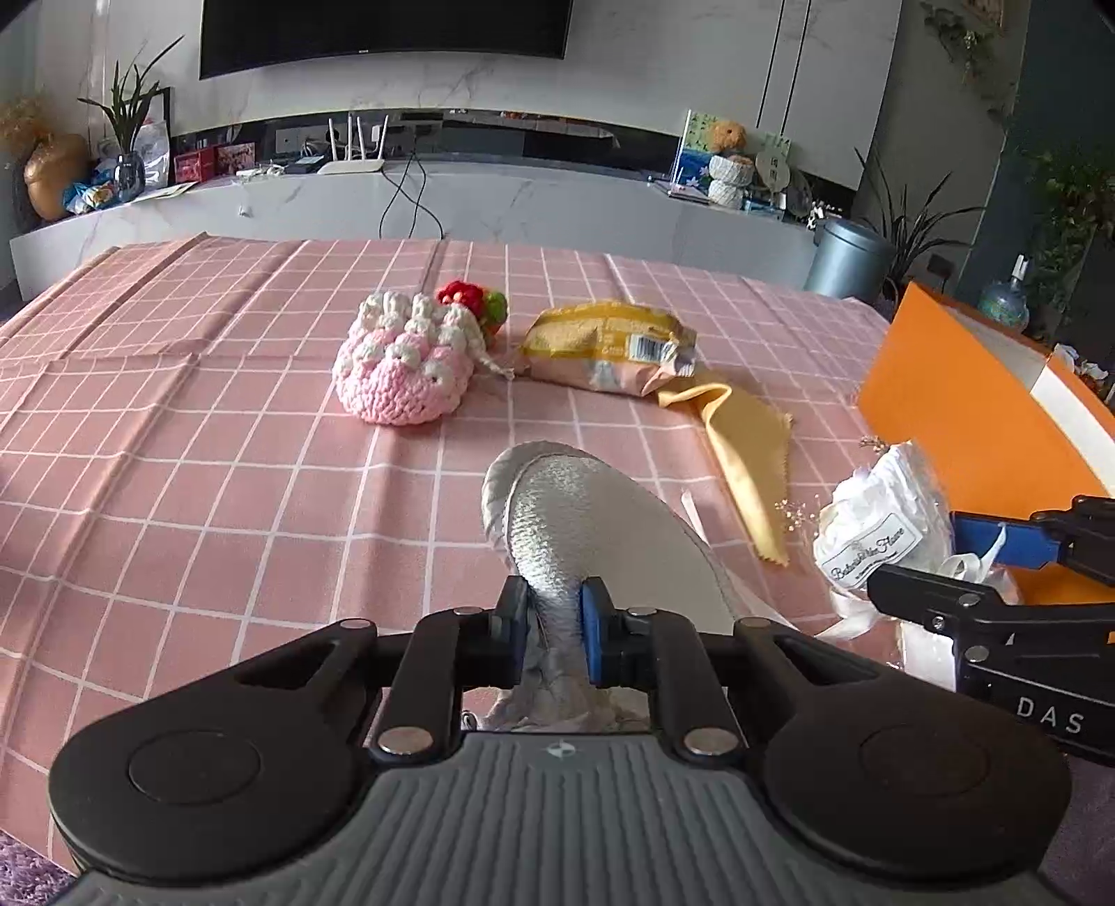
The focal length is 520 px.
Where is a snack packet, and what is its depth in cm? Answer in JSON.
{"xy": [606, 346], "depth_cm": 31.7}
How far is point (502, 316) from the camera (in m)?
0.336
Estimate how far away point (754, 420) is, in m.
0.325
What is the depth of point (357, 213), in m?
1.305
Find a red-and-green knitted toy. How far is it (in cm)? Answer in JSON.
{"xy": [474, 302], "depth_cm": 31.8}
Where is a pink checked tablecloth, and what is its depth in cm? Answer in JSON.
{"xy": [209, 488], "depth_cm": 22.5}
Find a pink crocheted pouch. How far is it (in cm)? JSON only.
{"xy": [401, 370], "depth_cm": 26.4}
